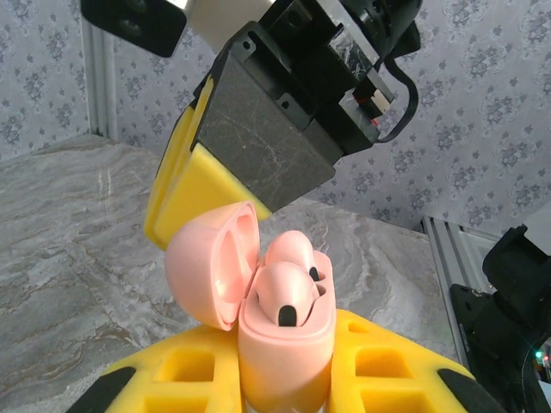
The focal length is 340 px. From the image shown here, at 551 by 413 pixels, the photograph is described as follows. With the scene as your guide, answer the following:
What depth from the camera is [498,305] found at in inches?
13.95

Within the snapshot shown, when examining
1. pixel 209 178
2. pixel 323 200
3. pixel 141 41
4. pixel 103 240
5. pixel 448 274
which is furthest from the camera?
pixel 323 200

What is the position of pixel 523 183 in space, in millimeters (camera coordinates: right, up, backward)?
(438, 40, -587)

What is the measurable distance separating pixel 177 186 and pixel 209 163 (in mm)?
13

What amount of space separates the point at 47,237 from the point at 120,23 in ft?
1.236

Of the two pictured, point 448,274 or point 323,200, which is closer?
point 448,274

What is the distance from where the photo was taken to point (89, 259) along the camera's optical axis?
1.311 ft

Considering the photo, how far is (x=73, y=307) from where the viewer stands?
0.339 metres

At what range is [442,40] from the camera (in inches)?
20.59

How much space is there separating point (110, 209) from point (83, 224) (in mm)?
48

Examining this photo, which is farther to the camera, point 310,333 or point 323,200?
point 323,200

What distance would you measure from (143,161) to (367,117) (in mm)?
588

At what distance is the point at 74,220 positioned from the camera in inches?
17.81

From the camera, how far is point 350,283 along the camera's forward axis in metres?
0.458

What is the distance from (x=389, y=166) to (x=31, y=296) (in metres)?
0.576

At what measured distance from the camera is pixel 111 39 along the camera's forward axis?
67.8 cm

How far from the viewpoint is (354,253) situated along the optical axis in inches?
20.53

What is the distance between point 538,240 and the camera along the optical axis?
313 mm

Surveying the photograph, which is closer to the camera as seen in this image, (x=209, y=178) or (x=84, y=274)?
(x=209, y=178)

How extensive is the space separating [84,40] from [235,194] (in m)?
0.741

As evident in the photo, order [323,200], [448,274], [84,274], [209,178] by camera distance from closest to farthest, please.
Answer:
[209,178] → [84,274] → [448,274] → [323,200]

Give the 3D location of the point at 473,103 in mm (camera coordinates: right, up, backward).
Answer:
(330, 170, -551)

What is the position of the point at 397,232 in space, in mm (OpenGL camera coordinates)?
(222, -47, -606)
